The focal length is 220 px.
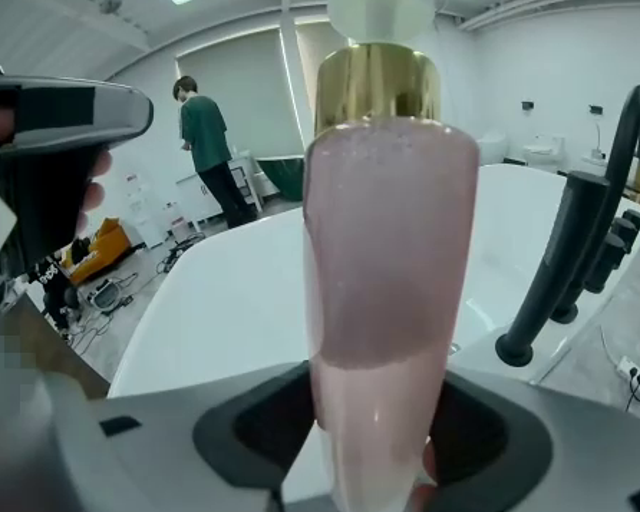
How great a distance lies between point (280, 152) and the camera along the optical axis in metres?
3.44

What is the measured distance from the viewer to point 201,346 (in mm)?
474

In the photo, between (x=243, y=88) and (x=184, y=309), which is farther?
(x=243, y=88)

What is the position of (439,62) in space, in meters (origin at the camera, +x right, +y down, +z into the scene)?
(1.889, -3.480, 2.647)

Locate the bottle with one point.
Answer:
(380, 277)

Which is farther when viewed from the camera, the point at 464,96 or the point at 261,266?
the point at 464,96

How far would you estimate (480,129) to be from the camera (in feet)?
10.53

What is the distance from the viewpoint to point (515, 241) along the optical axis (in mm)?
751

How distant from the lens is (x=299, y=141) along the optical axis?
11.160 feet

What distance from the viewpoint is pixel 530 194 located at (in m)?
0.65

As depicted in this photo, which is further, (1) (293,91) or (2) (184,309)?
(1) (293,91)

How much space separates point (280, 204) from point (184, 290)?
283.5 centimetres

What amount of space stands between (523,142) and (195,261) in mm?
4506

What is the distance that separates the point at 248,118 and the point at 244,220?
1792 millimetres

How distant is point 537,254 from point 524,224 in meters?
0.15

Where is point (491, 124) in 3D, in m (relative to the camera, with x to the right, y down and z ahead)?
(3.081, -2.577, 2.867)

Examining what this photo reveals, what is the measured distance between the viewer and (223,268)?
67.3 centimetres

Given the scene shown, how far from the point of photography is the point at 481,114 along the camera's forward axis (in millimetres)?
3009
